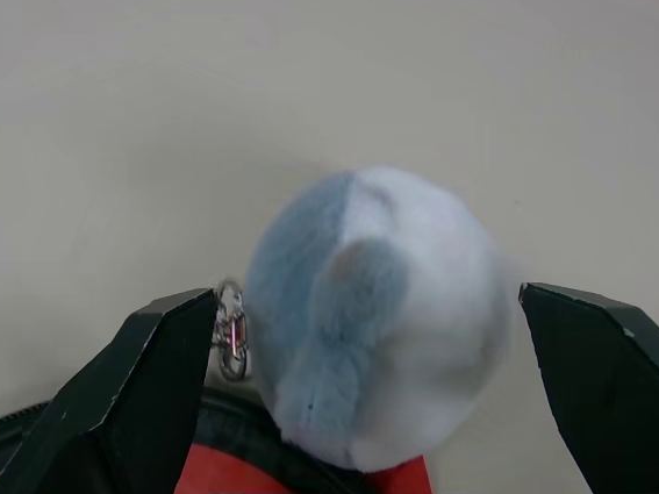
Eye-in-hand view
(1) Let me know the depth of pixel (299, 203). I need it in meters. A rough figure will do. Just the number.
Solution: 0.11
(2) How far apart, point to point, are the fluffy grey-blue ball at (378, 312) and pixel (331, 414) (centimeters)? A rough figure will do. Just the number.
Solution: 2
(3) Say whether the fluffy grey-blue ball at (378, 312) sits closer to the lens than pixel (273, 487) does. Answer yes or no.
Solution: yes
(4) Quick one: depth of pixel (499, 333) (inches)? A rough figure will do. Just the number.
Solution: 4
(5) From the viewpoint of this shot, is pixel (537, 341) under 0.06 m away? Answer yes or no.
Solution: no
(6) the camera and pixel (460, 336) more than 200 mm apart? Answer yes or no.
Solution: no
